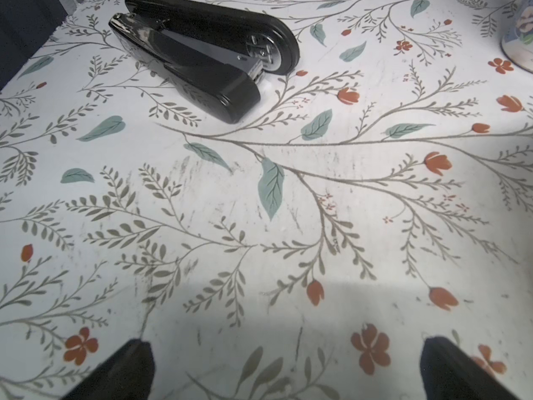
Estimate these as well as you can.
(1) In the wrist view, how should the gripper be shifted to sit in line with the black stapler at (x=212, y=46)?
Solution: 5.2 centimeters left, then 8.1 centimeters up
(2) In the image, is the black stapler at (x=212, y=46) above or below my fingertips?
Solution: above
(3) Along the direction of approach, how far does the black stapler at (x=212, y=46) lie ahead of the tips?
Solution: 16.8 centimeters
